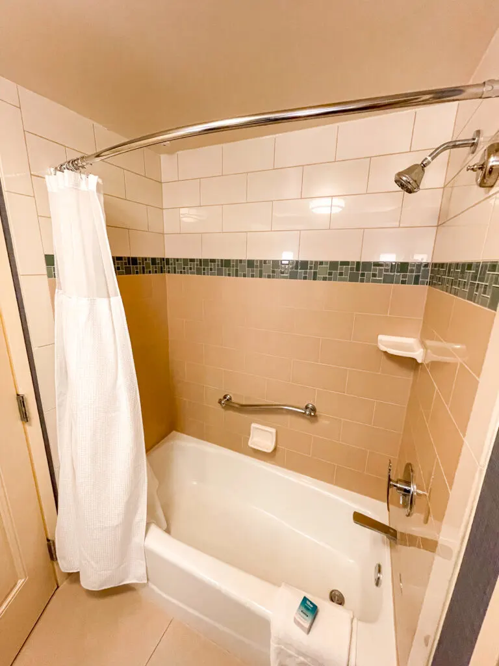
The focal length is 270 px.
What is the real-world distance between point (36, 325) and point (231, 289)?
0.90 metres

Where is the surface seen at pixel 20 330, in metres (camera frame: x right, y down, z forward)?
(-0.86, -0.01, 1.00)

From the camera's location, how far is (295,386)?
1464 mm

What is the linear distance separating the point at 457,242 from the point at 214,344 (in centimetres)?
123

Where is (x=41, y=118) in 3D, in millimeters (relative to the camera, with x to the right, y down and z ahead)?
(-783, -805, 1000)

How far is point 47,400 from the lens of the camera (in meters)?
1.12

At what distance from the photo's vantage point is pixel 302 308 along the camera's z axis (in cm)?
136

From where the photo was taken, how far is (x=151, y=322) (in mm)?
1598

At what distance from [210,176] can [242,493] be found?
190 cm

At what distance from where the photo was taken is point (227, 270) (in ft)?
4.90

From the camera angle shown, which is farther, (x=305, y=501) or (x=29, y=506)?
(x=305, y=501)

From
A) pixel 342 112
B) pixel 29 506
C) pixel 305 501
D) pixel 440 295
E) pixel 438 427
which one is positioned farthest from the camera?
pixel 305 501

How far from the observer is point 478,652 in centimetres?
36

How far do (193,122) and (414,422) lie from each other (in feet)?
5.29

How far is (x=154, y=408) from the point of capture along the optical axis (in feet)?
5.64

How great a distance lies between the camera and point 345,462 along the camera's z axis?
56.2 inches

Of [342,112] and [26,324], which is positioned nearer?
[342,112]

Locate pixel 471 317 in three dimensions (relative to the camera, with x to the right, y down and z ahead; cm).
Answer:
(48, -3, 57)

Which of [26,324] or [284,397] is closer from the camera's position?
[26,324]

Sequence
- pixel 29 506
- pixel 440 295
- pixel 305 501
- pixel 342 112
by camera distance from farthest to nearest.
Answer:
1. pixel 305 501
2. pixel 29 506
3. pixel 440 295
4. pixel 342 112

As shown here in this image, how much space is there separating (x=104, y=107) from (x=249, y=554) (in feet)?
7.26

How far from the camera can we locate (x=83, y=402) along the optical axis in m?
1.00

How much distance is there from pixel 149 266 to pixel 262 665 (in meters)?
1.85
